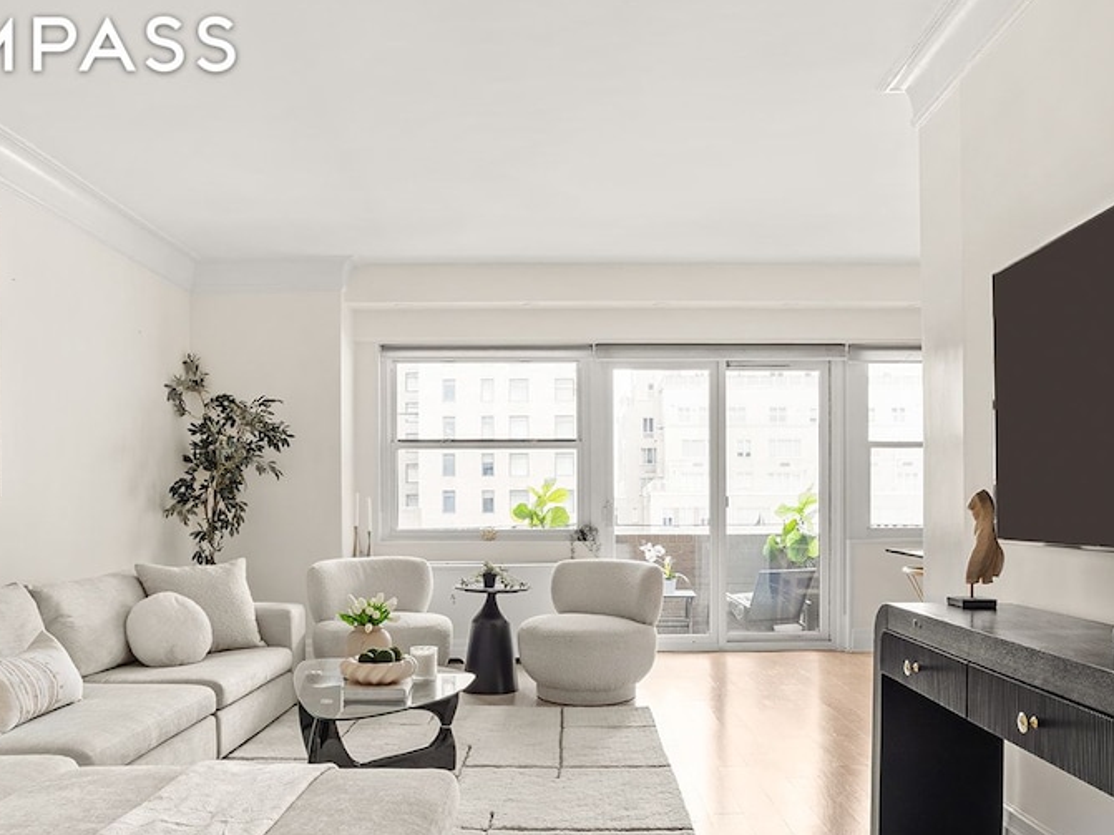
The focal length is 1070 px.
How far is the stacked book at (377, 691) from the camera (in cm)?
382.5
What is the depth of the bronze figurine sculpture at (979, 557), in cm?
297.9
